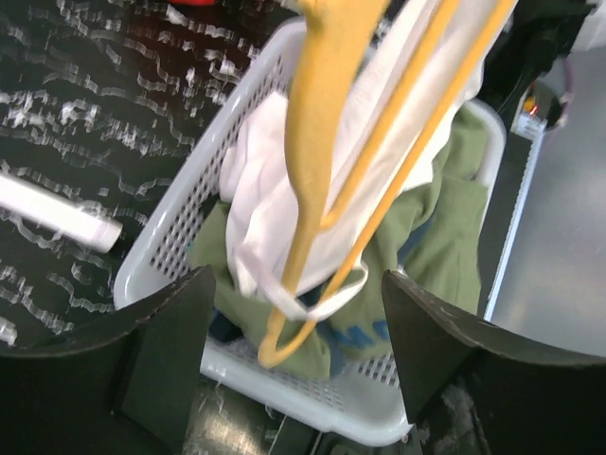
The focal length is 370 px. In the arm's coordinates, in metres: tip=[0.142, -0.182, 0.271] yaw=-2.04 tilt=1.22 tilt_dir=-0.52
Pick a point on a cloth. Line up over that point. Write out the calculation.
Cloth: pixel (442, 261)
Going straight down, the gripper lands at: (269, 331)
Gap right in the image ~ 0.139 m
Gap up in the image ~ 0.051 m
Image right, in the arm's axes = (cos(yaw), sin(yaw)) = (cos(-2.04), sin(-2.04)) = (-0.452, -0.892)
Image up, in the arm's axes = (-sin(yaw), cos(yaw)) = (0.892, -0.452)
Move = gap right * image right + gap up * image up = 0.139 * (-0.452, -0.892) + 0.051 * (0.892, -0.452) = (-0.017, -0.147) m
Goal = tip + move = (0.142, -0.182) + (-0.017, -0.147) = (0.125, -0.329) m
Distance to move = sqrt((-0.017)**2 + (-0.147)**2) = 0.148 m
Lined up before moving (within 0.02 m)? 0.148 >= 0.02, so no
